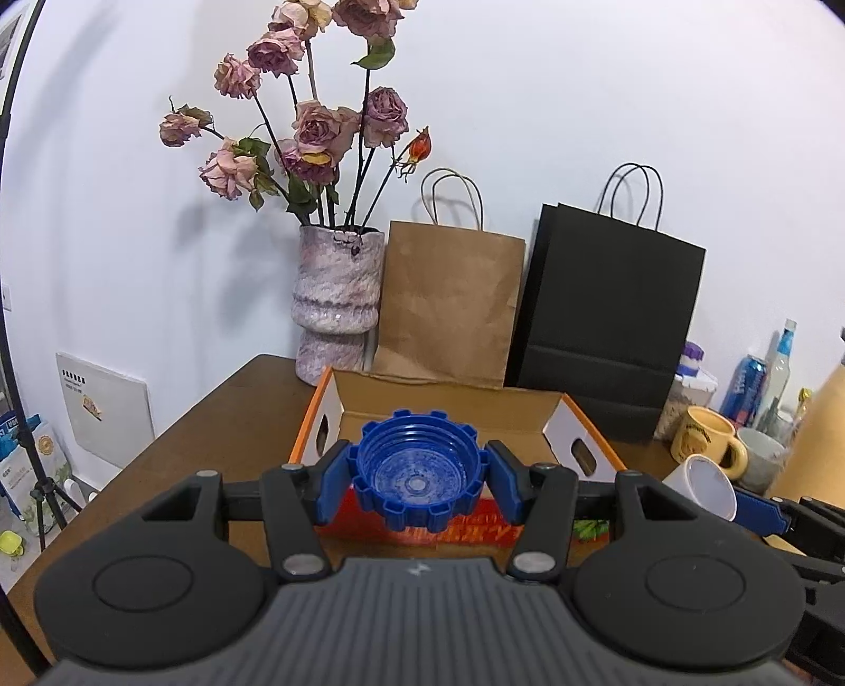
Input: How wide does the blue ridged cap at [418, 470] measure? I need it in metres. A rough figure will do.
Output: 0.05 m
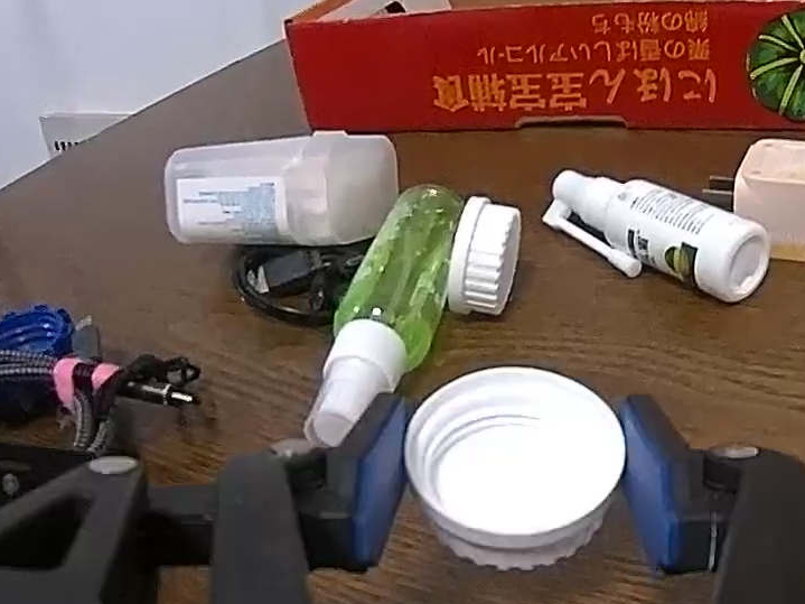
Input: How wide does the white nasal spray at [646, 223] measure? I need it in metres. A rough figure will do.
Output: 0.03 m
